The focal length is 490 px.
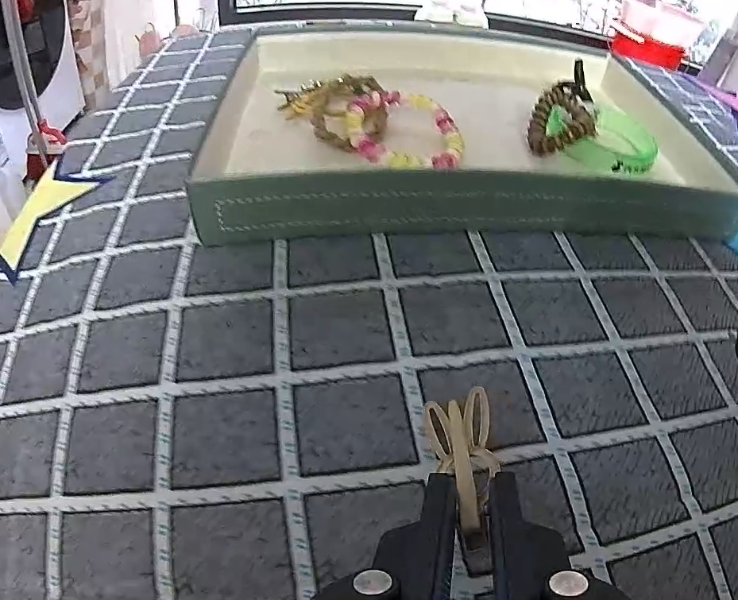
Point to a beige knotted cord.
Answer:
(461, 439)

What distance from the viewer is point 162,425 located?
0.152 metres

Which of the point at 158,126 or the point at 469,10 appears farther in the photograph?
the point at 469,10

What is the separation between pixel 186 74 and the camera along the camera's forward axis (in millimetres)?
349

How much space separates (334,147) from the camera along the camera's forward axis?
10.11 inches

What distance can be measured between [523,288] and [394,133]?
129 mm

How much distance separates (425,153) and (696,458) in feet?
0.650

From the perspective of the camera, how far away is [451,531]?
0.088 metres

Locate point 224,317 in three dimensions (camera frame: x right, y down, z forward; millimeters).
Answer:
(-56, 6, 183)

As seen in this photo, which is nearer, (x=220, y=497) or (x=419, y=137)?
(x=220, y=497)

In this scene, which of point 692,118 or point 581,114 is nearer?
point 581,114

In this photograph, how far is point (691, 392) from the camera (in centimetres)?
16.0

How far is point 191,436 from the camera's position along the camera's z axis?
0.150 metres

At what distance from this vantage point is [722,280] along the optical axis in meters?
0.207

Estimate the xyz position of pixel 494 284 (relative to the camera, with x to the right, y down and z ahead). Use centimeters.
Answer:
(5.1, -0.7, 19.6)

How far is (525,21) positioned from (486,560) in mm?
2133

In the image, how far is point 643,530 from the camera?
0.124 meters

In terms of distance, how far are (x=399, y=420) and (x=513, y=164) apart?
16.7 cm
